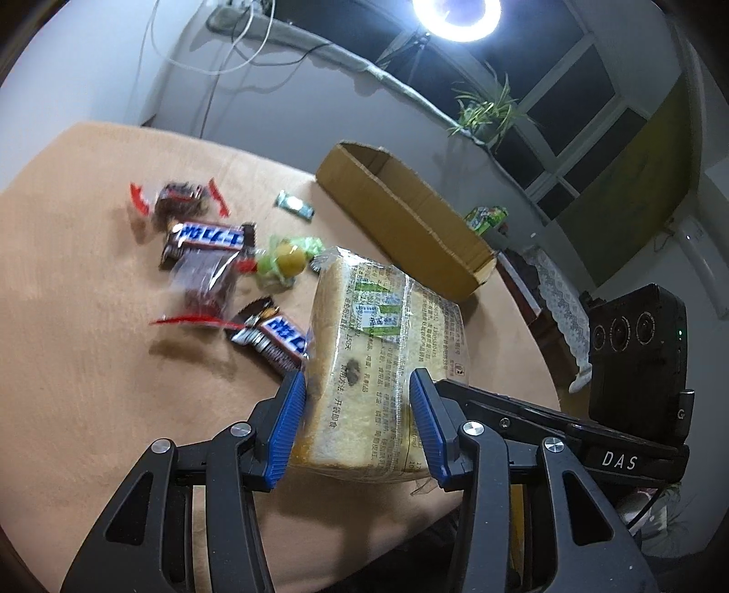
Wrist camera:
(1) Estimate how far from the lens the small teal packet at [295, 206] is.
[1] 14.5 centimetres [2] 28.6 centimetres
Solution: 2
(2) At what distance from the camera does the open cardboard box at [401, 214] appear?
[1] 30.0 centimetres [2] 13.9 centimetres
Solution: 1
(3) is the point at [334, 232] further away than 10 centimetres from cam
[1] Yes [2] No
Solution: 1
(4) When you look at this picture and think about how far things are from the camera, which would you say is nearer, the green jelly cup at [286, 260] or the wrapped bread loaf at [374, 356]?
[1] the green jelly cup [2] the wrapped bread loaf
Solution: 2
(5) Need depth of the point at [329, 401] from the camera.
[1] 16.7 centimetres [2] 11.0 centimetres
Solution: 2
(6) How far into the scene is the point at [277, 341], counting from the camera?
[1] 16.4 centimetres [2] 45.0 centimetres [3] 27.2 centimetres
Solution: 1
